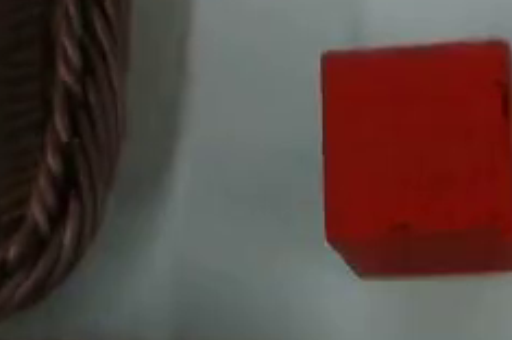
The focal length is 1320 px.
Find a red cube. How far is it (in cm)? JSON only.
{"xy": [423, 120], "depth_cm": 32.6}
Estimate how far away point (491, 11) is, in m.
0.383
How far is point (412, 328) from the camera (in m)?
0.366
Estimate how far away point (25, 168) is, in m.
0.376
